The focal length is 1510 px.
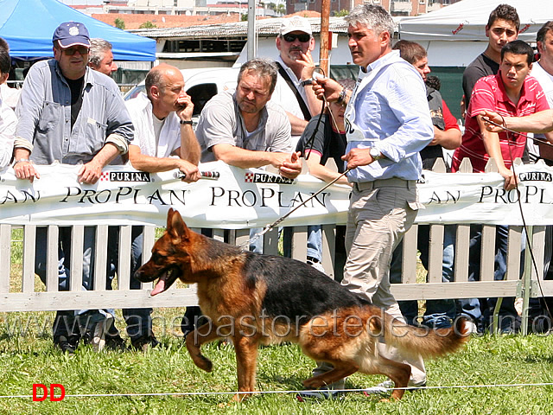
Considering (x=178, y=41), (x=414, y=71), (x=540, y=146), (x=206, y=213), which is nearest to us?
(x=414, y=71)

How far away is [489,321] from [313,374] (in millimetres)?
4034

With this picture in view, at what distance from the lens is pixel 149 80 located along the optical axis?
39.3 feet

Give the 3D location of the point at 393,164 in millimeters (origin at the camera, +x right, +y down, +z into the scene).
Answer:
(748, -273, 9609)

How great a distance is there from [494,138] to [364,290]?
10.9 feet

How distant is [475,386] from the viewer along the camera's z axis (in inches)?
388

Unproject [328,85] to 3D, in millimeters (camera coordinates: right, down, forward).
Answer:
(385, -901, 11086)

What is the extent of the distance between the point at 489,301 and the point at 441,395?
4.39 meters

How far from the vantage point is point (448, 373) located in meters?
10.7

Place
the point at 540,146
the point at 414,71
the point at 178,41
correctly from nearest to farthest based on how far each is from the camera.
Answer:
the point at 414,71 → the point at 540,146 → the point at 178,41

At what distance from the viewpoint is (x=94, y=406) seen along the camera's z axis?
9055mm

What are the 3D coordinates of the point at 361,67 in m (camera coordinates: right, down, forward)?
(0.57, -0.94, 10.12)

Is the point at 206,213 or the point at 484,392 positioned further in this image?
the point at 206,213

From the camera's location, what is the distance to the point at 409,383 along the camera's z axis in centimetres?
980

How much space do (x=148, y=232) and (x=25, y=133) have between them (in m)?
1.35

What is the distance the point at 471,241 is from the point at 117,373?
4.24 meters

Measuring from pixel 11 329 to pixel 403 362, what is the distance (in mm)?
4018

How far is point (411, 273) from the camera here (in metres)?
12.7

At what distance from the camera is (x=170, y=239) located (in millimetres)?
9086

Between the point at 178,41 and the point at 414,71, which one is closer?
the point at 414,71

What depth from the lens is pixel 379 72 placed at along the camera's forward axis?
9.63 metres

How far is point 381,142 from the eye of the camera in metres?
9.35

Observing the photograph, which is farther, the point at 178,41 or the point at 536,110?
the point at 178,41
